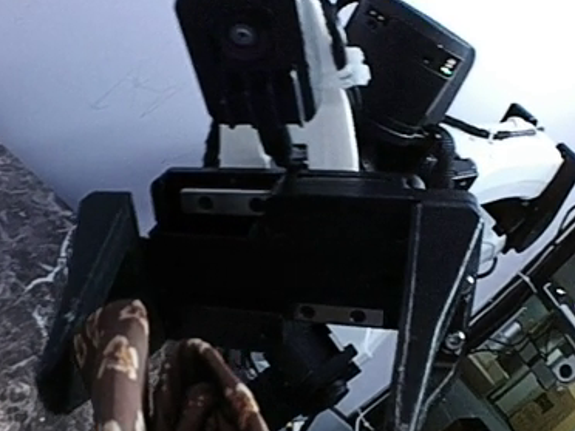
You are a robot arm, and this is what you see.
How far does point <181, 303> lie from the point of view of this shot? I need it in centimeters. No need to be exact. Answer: 20
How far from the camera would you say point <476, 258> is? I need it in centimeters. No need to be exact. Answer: 15
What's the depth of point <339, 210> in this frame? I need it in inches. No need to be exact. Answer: 7
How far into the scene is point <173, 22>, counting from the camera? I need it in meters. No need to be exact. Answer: 0.64
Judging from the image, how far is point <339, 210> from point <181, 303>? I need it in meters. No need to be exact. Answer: 0.07
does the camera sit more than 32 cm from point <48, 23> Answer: yep
